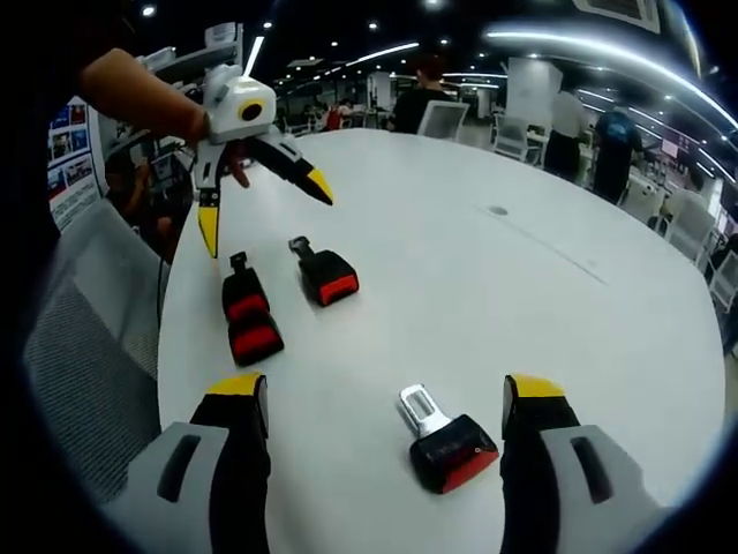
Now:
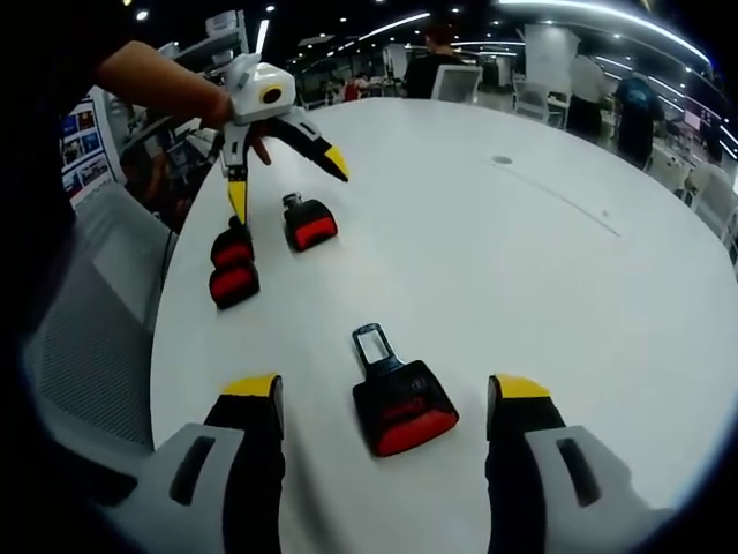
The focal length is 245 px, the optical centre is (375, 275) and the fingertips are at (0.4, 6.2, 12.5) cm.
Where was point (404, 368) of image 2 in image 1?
[453, 423]
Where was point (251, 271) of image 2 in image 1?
[273, 327]
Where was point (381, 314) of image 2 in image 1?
[416, 373]
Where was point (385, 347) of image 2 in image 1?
[431, 406]
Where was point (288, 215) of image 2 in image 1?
[305, 266]
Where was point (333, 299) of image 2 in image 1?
[368, 361]
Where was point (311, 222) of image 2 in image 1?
[335, 279]
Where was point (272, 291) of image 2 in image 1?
[300, 350]
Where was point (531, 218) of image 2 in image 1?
[529, 273]
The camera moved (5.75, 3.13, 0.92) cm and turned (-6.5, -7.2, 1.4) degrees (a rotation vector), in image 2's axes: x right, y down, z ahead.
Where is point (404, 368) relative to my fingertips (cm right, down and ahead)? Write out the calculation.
Match in image 1: (453, 423)
Lens distortion: too large to triangulate
Depth by eye ≈ 13.3 cm
Right of the camera ≈ 1.7 cm
Down from the camera ≈ 5.4 cm
From the fingertips = (right, down, depth) − fingertips = (1.7, 5.4, 13.3) − (0.4, 6.2, 12.5) = (1.3, -0.8, 0.8) cm
Would the fingertips close on that exact spot? maybe
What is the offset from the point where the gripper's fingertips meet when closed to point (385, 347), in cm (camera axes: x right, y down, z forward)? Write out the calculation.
Match in image 1: (431, 406)
Lens distortion: too large to triangulate
Depth by eye ≈ 16.0 cm
Right of the camera ≈ 0.7 cm
Down from the camera ≈ 4.9 cm
From the fingertips = (right, down, depth) − fingertips = (0.7, 4.9, 16.0) − (0.4, 6.2, 12.5) = (0.3, -1.3, 3.5) cm
Would the fingertips close on that exact spot? no
